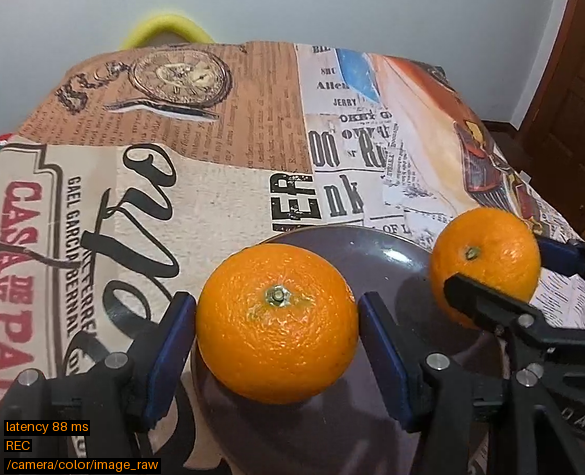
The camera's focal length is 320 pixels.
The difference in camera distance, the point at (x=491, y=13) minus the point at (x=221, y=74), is 71 centimetres.
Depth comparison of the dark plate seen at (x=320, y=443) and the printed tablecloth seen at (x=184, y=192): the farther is the printed tablecloth.
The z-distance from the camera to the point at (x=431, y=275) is 16 centimetres.
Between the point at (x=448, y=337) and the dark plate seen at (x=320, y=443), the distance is 11 centimetres.
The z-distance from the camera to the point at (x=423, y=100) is 37 centimetres.
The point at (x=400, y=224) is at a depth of 26 centimetres.
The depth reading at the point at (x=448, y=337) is 19 centimetres.
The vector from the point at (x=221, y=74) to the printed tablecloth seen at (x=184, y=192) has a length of 20 centimetres.
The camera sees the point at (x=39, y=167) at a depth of 22 centimetres.
